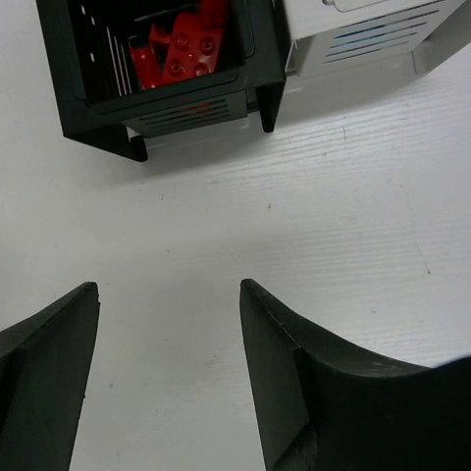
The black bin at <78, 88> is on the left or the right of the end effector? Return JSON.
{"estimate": "left"}
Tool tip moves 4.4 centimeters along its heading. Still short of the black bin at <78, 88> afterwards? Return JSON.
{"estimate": true}
